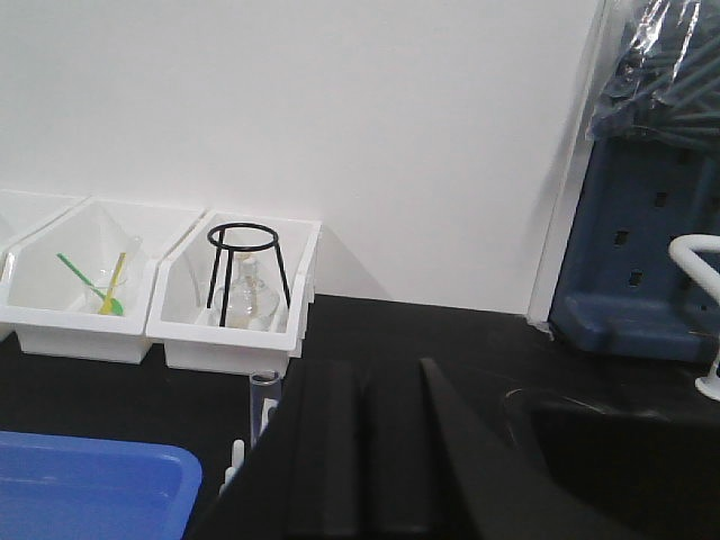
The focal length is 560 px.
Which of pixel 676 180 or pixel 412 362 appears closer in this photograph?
pixel 412 362

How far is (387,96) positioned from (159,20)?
28.7 centimetres

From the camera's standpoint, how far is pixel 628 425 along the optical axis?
2.032ft

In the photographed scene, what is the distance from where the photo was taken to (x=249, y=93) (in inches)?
27.71

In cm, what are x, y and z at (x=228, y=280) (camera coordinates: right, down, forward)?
(-14.3, 2.9, 60.9)

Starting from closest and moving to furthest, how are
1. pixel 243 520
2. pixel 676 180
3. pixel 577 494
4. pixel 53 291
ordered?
pixel 243 520, pixel 577 494, pixel 53 291, pixel 676 180

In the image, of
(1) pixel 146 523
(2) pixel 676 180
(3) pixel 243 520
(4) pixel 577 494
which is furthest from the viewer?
(2) pixel 676 180

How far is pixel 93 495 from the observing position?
0.45m

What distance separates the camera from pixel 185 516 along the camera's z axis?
0.40 metres

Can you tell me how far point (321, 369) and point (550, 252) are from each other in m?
0.71

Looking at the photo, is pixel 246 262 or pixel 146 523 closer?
pixel 146 523

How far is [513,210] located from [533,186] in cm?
4.1

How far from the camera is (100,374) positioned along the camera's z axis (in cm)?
59.3

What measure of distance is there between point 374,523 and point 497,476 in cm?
1.7

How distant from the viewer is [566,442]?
613mm

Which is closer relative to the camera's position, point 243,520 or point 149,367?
point 243,520

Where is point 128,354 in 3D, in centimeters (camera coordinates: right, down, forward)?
(-24.9, 10.8, 60.7)

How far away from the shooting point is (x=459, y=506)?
0.225 feet

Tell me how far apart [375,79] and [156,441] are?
0.47 metres

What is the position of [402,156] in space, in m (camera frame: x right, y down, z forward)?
(0.055, -0.128, 0.730)

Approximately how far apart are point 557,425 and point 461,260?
0.26m

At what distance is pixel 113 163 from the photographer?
0.74m

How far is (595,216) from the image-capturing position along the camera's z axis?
724mm
